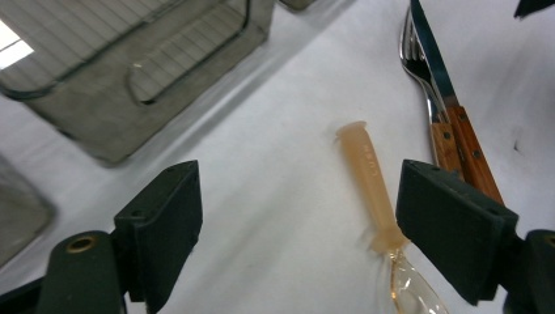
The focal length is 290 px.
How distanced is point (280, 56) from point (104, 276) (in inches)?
7.63

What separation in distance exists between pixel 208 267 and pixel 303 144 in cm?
9.5

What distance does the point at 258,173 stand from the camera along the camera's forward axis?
179 millimetres

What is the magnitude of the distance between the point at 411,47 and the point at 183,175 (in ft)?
0.722

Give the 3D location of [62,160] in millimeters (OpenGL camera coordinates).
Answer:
(-125, -2, -164)

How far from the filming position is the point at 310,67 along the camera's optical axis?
216 mm

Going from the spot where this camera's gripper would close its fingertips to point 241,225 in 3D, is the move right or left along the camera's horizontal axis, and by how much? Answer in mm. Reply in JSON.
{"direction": "left", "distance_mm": 30}

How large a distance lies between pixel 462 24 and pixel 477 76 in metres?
0.059

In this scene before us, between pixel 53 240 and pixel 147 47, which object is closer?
pixel 147 47

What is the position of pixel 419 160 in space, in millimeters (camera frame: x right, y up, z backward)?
(99, -2, -198)

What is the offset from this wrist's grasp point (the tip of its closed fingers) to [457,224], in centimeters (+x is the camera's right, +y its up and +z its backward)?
(3.7, -1.0, 4.0)

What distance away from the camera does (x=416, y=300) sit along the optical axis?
16.2cm

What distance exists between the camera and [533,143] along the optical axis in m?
0.219

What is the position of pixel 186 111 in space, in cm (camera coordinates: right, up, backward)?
(-6.0, 3.0, -18.7)

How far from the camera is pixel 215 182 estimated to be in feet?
0.565

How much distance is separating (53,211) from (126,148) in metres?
0.050

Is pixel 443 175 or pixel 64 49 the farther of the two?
pixel 64 49

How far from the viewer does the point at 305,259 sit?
0.534 ft

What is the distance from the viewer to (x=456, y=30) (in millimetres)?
255

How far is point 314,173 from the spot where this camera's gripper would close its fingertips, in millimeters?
71

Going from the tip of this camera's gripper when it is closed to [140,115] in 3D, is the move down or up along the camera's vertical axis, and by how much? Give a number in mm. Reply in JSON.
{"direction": "up", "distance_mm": 30}

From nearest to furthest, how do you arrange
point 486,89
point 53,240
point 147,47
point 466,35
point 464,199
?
point 464,199 → point 147,47 → point 53,240 → point 486,89 → point 466,35

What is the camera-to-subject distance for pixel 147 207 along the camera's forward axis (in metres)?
0.068

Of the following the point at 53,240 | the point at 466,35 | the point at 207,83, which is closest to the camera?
the point at 53,240

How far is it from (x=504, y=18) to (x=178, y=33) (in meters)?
0.307

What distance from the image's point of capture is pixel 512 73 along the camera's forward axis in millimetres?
244

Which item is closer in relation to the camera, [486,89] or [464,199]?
[464,199]
